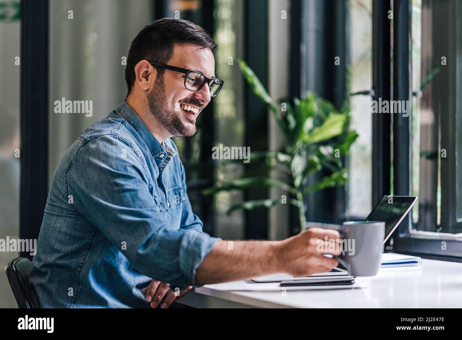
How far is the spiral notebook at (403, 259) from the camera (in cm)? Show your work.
Edges: (381, 260), (421, 260)
Real span ≈ 12.2 cm
Span in pixels = 421 − 381 = 40 px
Focal length ≈ 460 px
Distance from the camera = focal length × real span / span in pixels = 460 × 12.2 / 40 = 140.3 cm
